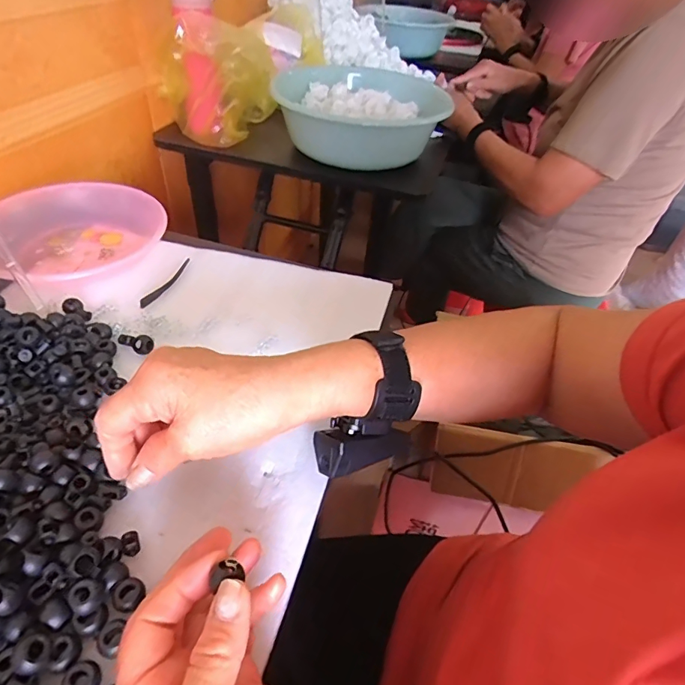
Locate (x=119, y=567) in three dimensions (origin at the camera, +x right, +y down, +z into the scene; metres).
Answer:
(-0.133, 0.135, 0.272)

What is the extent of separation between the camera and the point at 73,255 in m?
0.51

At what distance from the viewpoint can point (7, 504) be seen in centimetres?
28.7

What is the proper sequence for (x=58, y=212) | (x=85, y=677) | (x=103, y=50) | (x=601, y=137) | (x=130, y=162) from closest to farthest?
(x=85, y=677) → (x=58, y=212) → (x=103, y=50) → (x=130, y=162) → (x=601, y=137)

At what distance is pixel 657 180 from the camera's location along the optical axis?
2.506ft

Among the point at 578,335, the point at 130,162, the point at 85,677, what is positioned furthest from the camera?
the point at 130,162

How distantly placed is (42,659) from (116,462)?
0.337 ft

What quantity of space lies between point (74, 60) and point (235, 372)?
0.62 m

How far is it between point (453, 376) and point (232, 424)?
0.16 meters

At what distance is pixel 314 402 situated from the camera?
0.27 m

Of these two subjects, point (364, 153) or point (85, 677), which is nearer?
point (85, 677)

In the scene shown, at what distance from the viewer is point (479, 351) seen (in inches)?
12.89

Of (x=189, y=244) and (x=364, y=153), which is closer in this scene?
(x=189, y=244)

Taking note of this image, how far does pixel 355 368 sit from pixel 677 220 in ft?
8.72

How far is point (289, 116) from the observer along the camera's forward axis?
2.319ft

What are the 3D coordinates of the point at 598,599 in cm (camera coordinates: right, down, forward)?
(11.8, 11.9, 21.1)

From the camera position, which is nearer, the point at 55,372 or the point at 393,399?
the point at 393,399

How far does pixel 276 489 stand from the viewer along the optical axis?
32.7 centimetres

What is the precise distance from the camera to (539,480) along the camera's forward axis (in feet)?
1.93

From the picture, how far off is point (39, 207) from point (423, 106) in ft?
2.04

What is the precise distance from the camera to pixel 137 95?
0.76 m

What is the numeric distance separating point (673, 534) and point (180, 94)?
83.6cm

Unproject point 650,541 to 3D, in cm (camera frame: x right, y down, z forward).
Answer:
(14.2, 9.2, 21.1)
